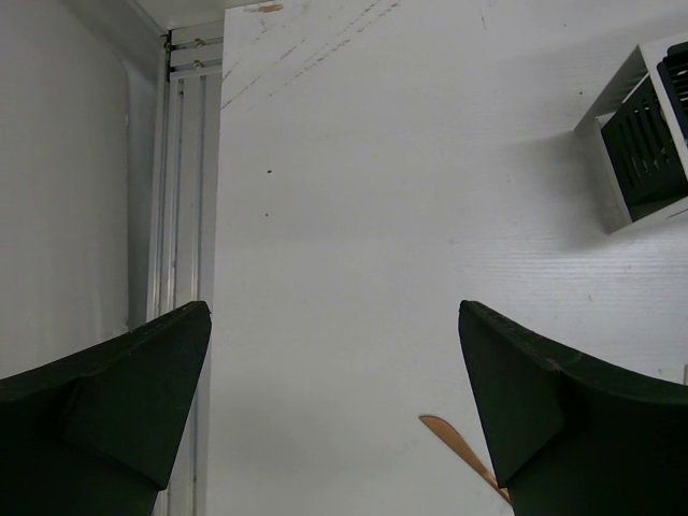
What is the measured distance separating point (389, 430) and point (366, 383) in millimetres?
48

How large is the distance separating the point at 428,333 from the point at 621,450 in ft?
1.119

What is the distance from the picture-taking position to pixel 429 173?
42.2cm

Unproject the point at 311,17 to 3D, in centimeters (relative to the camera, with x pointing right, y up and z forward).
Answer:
(-4.1, 28.1, 47.5)

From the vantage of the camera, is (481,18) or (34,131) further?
(481,18)

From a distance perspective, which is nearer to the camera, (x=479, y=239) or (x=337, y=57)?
(x=479, y=239)

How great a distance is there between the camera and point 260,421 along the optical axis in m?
0.416

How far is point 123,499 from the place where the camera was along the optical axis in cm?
9.4

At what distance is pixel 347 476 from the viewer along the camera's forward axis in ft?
1.287

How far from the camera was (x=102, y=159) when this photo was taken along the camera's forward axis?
1.609 ft

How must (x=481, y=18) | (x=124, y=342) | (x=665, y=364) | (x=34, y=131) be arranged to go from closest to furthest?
(x=124, y=342), (x=665, y=364), (x=34, y=131), (x=481, y=18)

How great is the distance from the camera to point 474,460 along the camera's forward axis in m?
0.373

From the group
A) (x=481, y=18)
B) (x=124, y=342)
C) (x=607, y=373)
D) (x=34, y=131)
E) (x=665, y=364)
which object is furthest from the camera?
(x=481, y=18)

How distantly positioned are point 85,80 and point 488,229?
470 mm

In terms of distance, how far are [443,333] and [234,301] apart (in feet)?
0.704

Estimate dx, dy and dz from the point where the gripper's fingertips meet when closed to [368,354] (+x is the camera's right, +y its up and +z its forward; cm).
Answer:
(2.6, -7.1, 25.7)

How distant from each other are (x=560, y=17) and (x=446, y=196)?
0.712 feet

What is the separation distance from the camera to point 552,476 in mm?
83

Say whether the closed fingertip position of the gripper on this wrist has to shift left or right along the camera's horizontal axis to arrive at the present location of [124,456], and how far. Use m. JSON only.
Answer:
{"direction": "left", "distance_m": 0.045}

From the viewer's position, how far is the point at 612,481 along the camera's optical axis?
0.066 metres

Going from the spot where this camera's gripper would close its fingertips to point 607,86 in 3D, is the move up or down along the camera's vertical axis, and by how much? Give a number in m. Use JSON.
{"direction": "up", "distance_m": 0.156}

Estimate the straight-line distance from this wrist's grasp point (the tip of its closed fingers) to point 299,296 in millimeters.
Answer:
282

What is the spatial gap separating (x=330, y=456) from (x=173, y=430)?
1.018 ft

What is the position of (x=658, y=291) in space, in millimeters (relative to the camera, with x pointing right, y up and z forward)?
(274, -24, 366)

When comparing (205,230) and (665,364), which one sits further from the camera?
(205,230)

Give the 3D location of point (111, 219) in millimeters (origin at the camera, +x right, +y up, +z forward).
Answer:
(-282, 53, 500)

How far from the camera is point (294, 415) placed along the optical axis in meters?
0.410
